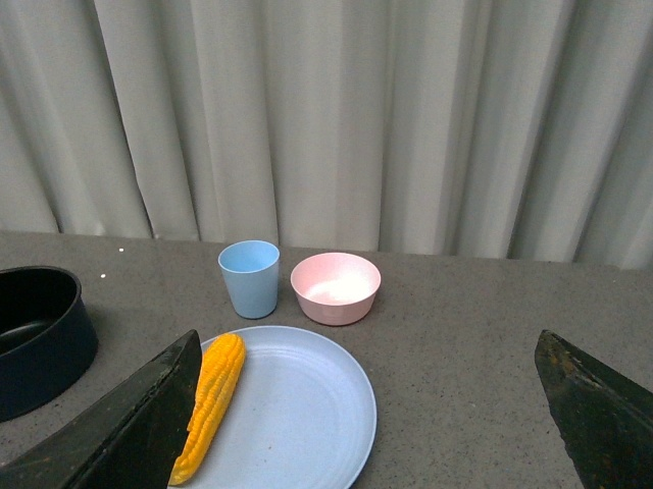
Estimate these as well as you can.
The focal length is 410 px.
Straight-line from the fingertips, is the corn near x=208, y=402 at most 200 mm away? no
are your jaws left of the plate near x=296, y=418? no
